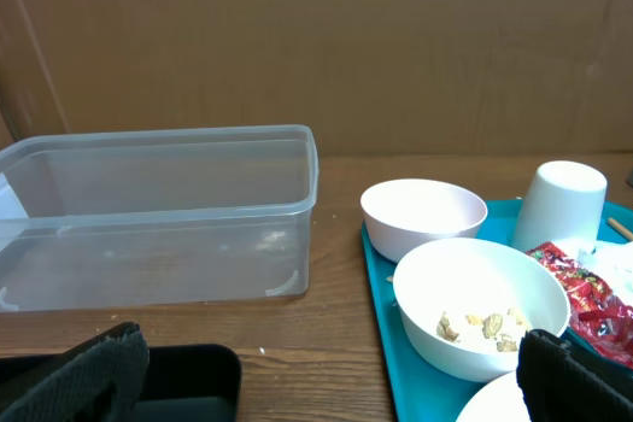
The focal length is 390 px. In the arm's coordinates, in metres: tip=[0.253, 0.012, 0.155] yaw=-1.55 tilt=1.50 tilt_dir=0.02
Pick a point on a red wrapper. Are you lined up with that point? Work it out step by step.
Red wrapper: at (623, 335)
Where the gripper would land, going straight down: below the image
Gap right in the image ≈ 0.197 m
Gap up in the image ≈ 0.120 m
Image right, in the arm's axes = (cos(yaw), sin(yaw)) = (cos(-1.55), sin(-1.55)) = (0.021, -1.000)
Image up, in the arm's axes = (-sin(yaw), cos(yaw)) = (1.000, 0.021)
Move = gap right · image right + gap up · image up = 0.197 · (0.021, -1.000) + 0.120 · (1.000, 0.021) = (0.124, -0.194) m
Goal = tip + move = (0.253, 0.012) + (0.124, -0.194) = (0.377, -0.182) m
Length of the move = √(0.124² + (-0.194)²) = 0.230 m
Lined up (within 0.02 m)? 0.230 ≥ 0.02, so no
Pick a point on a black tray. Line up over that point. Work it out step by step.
Black tray: at (194, 371)
Where the gripper would land, going straight down: below the image
Gap right in the image ≈ -0.092 m
Gap up in the image ≈ 0.101 m
Image right, in the arm's axes = (cos(yaw), sin(yaw)) = (cos(-1.55), sin(-1.55)) = (0.021, -1.000)
Image up, in the arm's axes = (-sin(yaw), cos(yaw)) = (1.000, 0.021)
Move = gap right · image right + gap up · image up = -0.092 · (0.021, -1.000) + 0.101 · (1.000, 0.021) = (0.099, 0.094) m
Goal = tip + move = (0.253, 0.012) + (0.099, 0.094) = (0.352, 0.106) m
Length of the move = √(0.099² + 0.094²) = 0.137 m
Lined up already (within 0.02 m)? 0.137 ≥ 0.02, so no
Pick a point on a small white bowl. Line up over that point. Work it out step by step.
Small white bowl: at (420, 211)
Where the gripper would land, going straight down: below the image
Gap right in the image ≈ 0.092 m
Gap up in the image ≈ 0.299 m
Image right, in the arm's axes = (cos(yaw), sin(yaw)) = (cos(-1.55), sin(-1.55)) = (0.021, -1.000)
Image up, in the arm's axes = (-sin(yaw), cos(yaw)) = (1.000, 0.021)
Move = gap right · image right + gap up · image up = 0.092 · (0.021, -1.000) + 0.299 · (1.000, 0.021) = (0.301, -0.086) m
Goal = tip + move = (0.253, 0.012) + (0.301, -0.086) = (0.554, -0.074) m
Length of the move = √(0.301² + (-0.086)²) = 0.313 m
Lined up already (within 0.02 m)? 0.313 ≥ 0.02, so no
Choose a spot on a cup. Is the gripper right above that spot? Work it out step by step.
Cup: at (558, 217)
Where the gripper would land, going straight down: below the image
Gap right in the image ≈ 0.200 m
Gap up in the image ≈ 0.232 m
Image right, in the arm's axes = (cos(yaw), sin(yaw)) = (cos(-1.55), sin(-1.55)) = (0.021, -1.000)
Image up, in the arm's axes = (-sin(yaw), cos(yaw)) = (1.000, 0.021)
Move = gap right · image right + gap up · image up = 0.200 · (0.021, -1.000) + 0.232 · (1.000, 0.021) = (0.236, -0.195) m
Goal = tip + move = (0.253, 0.012) + (0.236, -0.195) = (0.489, -0.183) m
Length of the move = √(0.236² + (-0.195)²) = 0.306 m
Lined up (within 0.02 m)? 0.306 ≥ 0.02, so no
